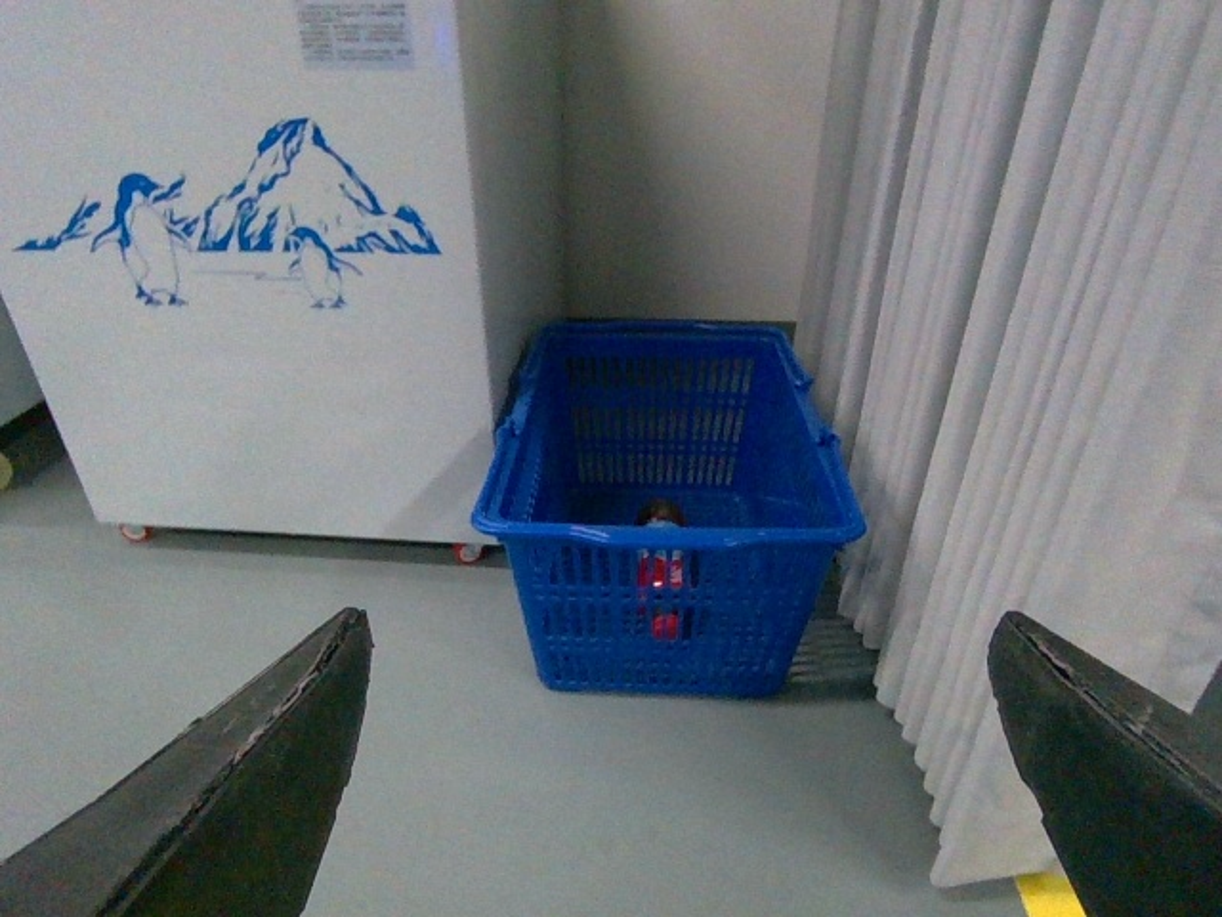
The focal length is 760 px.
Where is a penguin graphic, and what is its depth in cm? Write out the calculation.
Location: (146, 237)
Edges: (137, 296), (141, 174)
Apparent span = √((141 − 137)² + (296 − 174)²) = 122 px
Real span ≈ 12.4 cm
Distance = focal length × real span / apparent span = 760 × 12.4 / 122 = 77.2 cm
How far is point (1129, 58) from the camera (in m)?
0.393
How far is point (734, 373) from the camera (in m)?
1.012
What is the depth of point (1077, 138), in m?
0.435
